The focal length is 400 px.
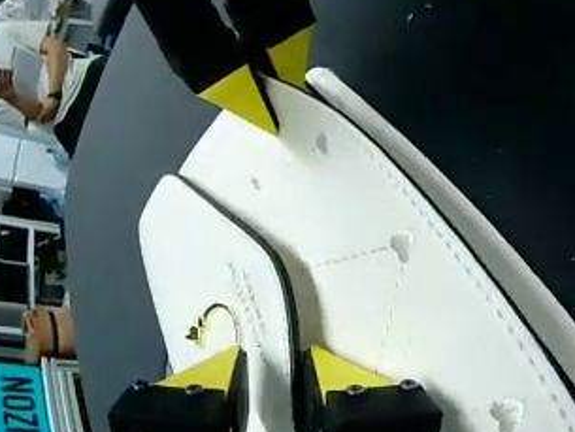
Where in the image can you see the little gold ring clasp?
[213, 321]

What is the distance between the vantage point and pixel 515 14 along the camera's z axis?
0.368 feet

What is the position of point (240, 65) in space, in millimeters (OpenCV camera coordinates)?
(-16, -51, 127)

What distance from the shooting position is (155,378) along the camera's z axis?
278 mm

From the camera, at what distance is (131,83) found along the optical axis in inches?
17.57

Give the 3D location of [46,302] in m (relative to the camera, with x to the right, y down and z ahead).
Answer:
(-2.246, 0.821, 3.184)

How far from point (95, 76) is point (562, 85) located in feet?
5.178

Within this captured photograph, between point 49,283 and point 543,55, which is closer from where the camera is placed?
point 543,55

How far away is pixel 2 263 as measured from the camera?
2.811m

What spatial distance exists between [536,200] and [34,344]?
3.670 ft

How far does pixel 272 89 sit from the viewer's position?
14.1 centimetres

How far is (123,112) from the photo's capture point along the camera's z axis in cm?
44.7

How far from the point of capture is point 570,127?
0.319 feet

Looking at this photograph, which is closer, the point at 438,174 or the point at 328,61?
the point at 438,174

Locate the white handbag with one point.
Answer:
[408,310]

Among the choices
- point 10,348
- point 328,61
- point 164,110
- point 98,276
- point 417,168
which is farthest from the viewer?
point 10,348

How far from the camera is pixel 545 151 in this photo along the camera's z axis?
10.3 centimetres

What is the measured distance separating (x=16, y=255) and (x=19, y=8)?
9.784 feet
